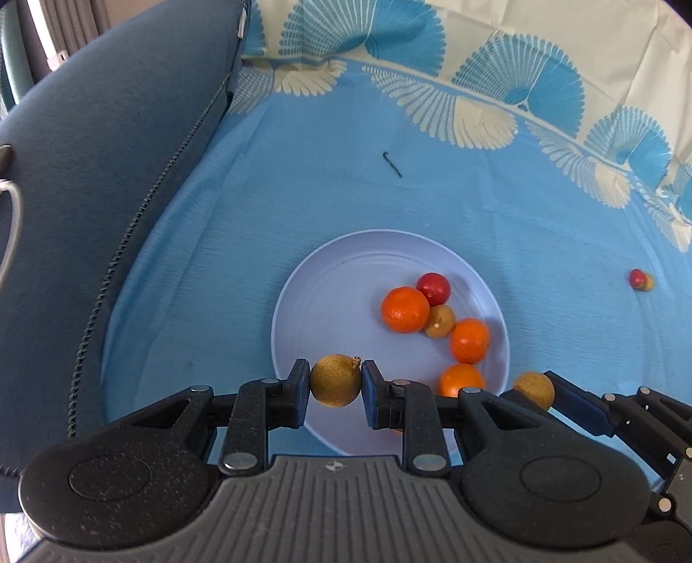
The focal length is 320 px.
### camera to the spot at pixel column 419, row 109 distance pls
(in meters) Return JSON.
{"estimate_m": 0.39}

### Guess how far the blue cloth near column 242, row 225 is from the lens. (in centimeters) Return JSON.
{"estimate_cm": 29}

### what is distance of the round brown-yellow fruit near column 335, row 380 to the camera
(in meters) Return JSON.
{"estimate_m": 0.12}

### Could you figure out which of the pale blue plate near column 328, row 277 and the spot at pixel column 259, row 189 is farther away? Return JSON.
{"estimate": "spot at pixel column 259, row 189"}

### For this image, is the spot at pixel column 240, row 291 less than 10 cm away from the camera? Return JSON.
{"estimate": false}

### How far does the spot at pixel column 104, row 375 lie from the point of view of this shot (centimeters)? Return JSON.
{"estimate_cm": 21}

